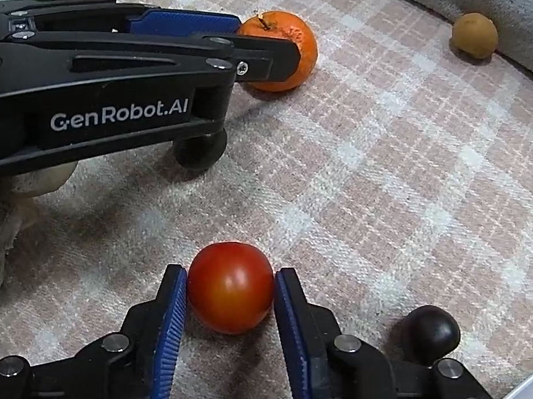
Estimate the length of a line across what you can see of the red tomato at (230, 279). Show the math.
Physical size ≈ 3.3 cm
Endpoints: (228, 335), (233, 241)
Apparent size = √((233 - 228)² + (335 - 241)²) = 94 px
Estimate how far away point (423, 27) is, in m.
0.17
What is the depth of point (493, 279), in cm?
11.7
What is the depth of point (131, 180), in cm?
16.4
